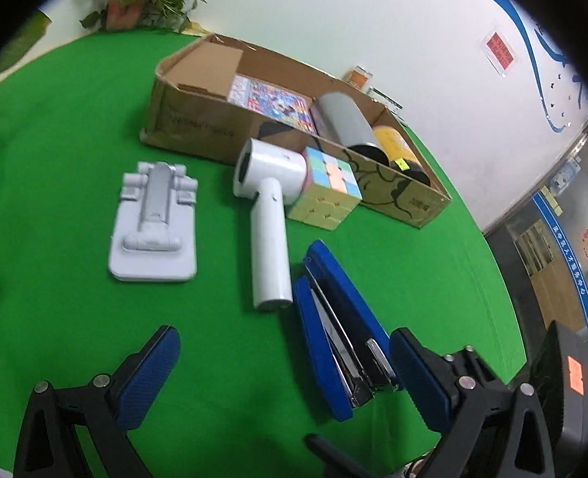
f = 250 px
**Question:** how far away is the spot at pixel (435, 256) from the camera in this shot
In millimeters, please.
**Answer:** 384 mm

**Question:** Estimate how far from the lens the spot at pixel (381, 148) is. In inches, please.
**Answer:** 11.0 in

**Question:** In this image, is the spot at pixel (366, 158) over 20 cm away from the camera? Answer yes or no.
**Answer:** yes

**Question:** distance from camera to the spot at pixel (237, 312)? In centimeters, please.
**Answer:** 18.3 cm

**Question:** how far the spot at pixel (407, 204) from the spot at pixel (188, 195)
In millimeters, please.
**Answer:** 299 mm

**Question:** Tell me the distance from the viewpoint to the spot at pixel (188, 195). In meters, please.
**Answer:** 0.200 m

